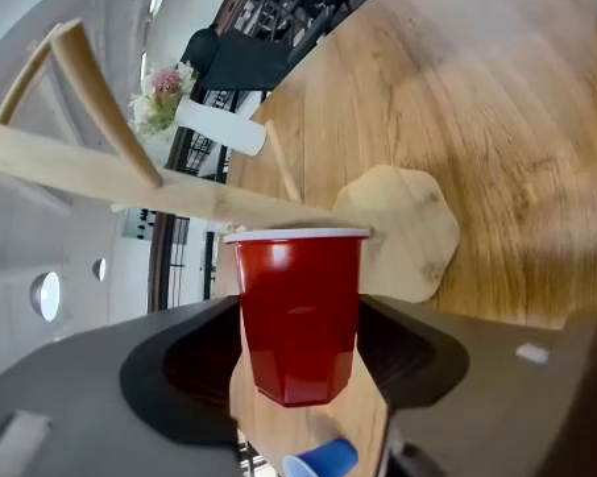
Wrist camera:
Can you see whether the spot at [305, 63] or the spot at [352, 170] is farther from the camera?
It would be the spot at [305, 63].
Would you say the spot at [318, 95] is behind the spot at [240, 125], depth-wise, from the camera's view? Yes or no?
no
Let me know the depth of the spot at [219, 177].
89.1 cm, roughly.
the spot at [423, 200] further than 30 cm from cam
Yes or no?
no
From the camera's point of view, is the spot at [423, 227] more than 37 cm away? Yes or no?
no
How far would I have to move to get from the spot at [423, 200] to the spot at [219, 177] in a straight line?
Approximately 92.3 cm.
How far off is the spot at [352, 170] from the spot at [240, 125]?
34.6 cm or so.
